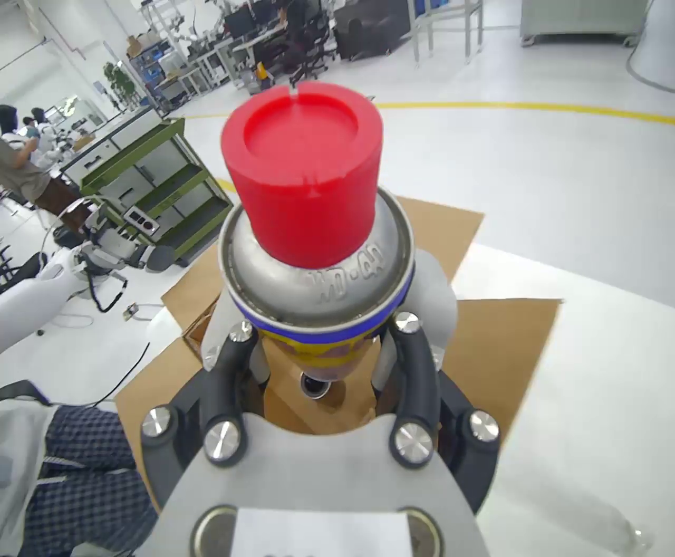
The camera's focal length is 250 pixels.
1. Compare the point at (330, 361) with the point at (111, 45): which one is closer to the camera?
point at (330, 361)
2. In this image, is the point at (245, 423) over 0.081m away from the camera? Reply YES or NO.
NO.
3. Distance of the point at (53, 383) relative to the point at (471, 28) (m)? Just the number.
5.29
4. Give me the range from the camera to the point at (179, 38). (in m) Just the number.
4.50
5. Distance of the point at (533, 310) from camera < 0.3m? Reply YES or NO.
YES.
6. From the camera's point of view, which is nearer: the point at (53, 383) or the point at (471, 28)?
point at (53, 383)
